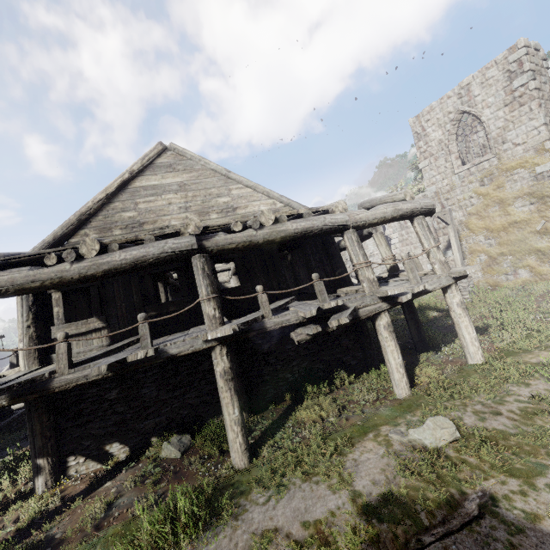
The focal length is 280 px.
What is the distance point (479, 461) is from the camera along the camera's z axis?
420 cm

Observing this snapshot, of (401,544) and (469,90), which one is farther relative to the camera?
(469,90)

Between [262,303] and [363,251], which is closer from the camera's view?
[262,303]

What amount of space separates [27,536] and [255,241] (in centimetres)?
738

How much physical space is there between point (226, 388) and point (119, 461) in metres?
4.10

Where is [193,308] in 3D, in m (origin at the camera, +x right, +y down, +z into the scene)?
(-2.44, 1.00, 8.27)

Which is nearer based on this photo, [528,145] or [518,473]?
[518,473]

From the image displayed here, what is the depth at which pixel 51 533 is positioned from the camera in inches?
204

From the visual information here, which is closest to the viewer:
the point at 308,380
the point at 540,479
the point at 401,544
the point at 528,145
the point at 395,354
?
the point at 401,544

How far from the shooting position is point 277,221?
742 cm

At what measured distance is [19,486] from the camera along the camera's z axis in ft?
23.0

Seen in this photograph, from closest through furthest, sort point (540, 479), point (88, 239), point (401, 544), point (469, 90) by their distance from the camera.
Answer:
point (401, 544), point (540, 479), point (88, 239), point (469, 90)

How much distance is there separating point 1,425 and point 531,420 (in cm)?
2167

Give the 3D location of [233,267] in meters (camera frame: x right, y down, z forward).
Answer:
(-2.45, -0.43, 16.16)

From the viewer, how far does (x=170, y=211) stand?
893cm

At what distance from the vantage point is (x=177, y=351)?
19.0 feet

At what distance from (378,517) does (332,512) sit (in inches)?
25.1

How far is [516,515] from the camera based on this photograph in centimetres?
333

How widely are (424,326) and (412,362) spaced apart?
13.9ft

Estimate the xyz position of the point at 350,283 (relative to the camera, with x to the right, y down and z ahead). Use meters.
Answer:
(2.60, 0.28, 9.50)

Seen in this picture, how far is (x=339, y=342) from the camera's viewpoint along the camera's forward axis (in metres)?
9.17

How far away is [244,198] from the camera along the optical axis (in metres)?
9.48

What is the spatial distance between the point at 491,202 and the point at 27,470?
71.1ft
